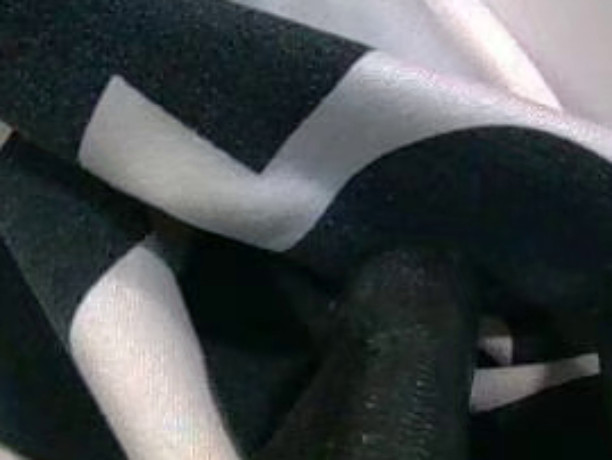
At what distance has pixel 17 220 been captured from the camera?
0.112 m

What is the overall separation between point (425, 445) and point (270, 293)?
0.157ft

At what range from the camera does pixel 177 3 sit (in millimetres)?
96

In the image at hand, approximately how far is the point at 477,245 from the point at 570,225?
0.033ft

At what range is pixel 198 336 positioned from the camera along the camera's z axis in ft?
0.364

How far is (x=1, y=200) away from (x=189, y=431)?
37 millimetres

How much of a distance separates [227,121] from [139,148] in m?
0.010

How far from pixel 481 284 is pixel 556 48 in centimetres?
7.7

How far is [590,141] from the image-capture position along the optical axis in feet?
0.301

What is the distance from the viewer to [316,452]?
0.218 feet

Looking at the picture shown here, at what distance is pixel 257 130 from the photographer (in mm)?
97

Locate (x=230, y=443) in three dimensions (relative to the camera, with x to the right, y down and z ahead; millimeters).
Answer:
(-8, 22, 100)

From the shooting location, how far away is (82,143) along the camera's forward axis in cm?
10.3

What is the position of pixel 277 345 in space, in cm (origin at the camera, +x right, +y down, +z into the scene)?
(-0.3, 1.4, 11.0)

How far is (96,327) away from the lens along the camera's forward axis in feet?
0.341

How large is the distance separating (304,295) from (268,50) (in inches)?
1.13

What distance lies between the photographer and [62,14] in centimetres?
9.9

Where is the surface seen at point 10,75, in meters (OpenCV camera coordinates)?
(-0.031, -0.016, 0.104)
